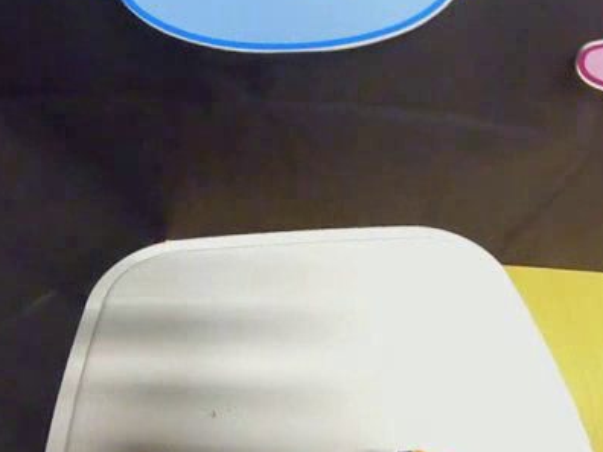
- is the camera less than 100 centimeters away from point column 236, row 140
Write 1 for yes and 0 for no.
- 1
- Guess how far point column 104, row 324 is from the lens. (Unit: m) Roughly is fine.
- Its depth is about 0.23 meters.
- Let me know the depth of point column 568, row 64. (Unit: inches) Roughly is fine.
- Roughly 14 inches.
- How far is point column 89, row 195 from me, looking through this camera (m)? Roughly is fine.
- I'd say 0.56 meters.
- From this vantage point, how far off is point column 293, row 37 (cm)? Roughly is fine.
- Roughly 38 centimeters.
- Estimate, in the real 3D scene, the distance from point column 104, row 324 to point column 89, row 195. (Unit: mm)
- Roughly 379 millimeters.
